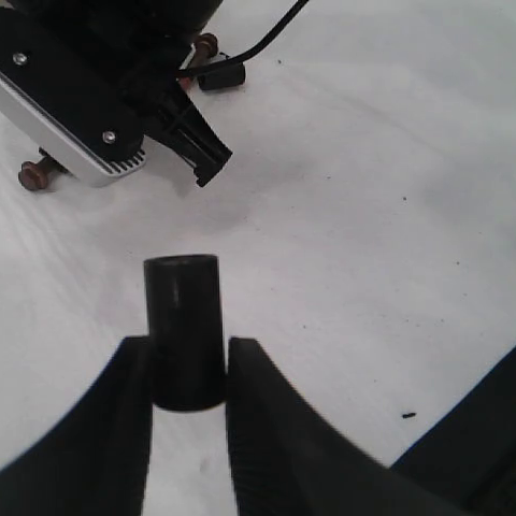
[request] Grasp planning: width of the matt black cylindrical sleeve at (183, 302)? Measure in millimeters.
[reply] 17 mm
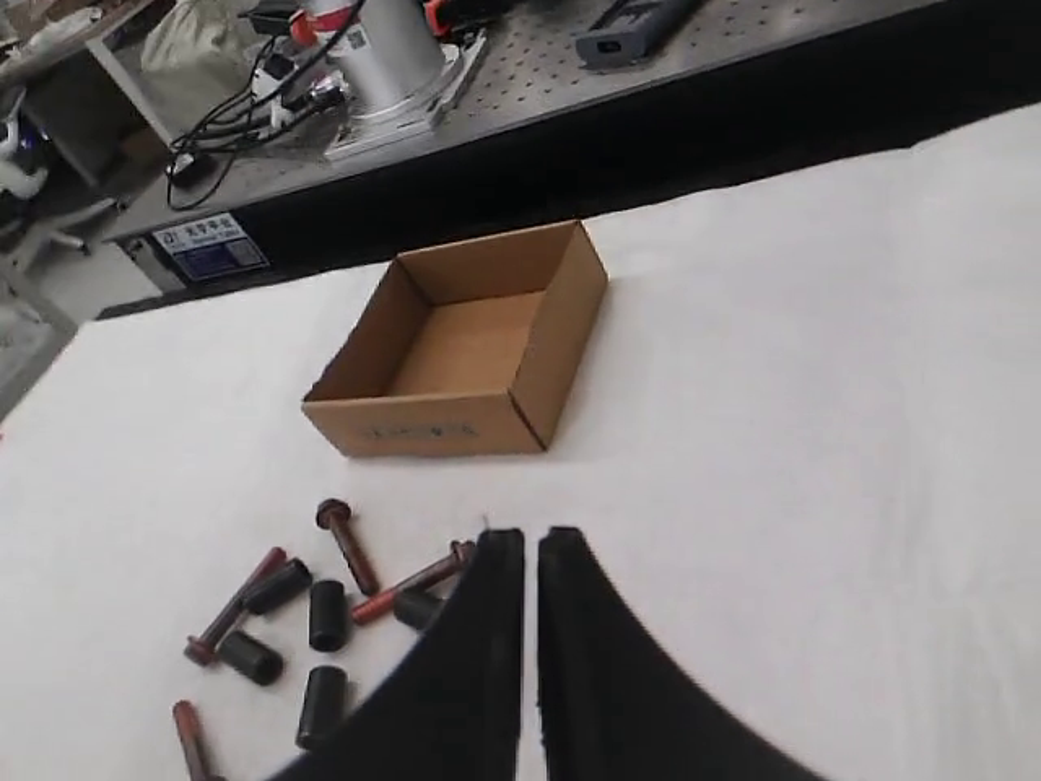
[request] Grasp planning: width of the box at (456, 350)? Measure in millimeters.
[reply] 164 mm
